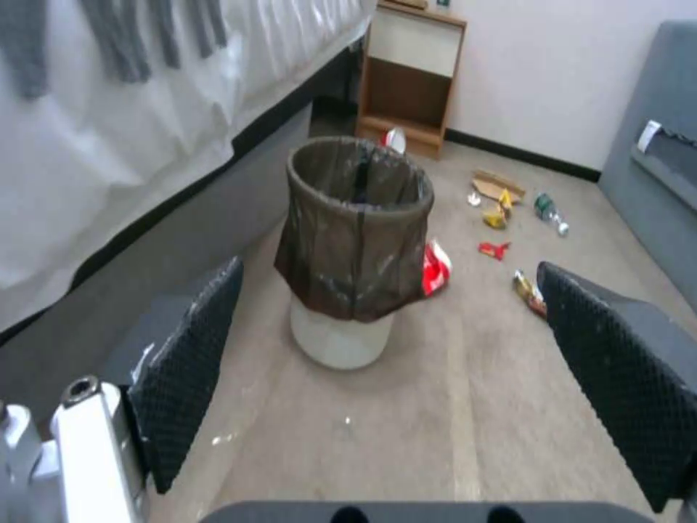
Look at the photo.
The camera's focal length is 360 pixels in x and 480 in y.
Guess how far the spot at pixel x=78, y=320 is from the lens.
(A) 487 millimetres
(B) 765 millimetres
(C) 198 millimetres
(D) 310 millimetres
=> A
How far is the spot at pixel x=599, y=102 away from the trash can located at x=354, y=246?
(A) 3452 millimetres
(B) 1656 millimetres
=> B
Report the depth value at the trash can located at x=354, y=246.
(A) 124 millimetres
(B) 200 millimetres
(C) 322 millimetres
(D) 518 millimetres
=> D
